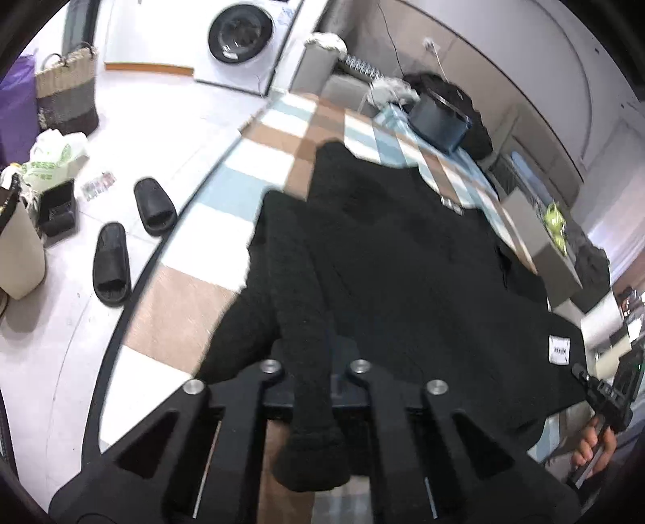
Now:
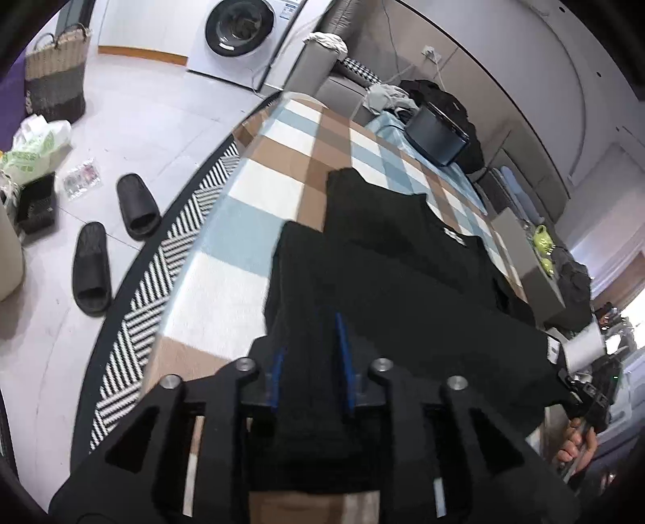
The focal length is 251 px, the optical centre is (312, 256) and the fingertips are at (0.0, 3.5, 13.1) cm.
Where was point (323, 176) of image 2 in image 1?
[312, 152]
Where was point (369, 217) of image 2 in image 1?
[355, 184]
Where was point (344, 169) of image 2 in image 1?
[329, 142]
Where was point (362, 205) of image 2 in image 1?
[348, 174]
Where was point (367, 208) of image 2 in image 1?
[354, 177]
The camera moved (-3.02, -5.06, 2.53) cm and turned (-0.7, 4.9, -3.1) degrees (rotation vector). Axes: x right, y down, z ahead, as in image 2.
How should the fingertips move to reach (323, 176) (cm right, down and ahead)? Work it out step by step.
In image 1: (312, 152)
Lens distortion: too large to triangulate
Depth ≈ 29.0 cm
Right of the camera ≈ 1.2 cm
Down from the camera ≈ -9.5 cm
From the fingertips = (right, down, depth) - fingertips = (1.2, -9.5, 29.0) - (0.0, 3.5, 13.1) = (1.2, -13.0, 15.9) cm
Between the fingers? no
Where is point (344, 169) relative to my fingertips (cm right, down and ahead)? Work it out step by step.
In image 1: (329, 142)
Lens distortion: too large to triangulate
Depth ≈ 28.7 cm
Right of the camera ≈ 3.8 cm
Down from the camera ≈ -10.4 cm
From the fingertips = (right, down, depth) - fingertips = (3.8, -10.4, 28.7) - (0.0, 3.5, 13.1) = (3.8, -13.9, 15.6) cm
Between the fingers? no
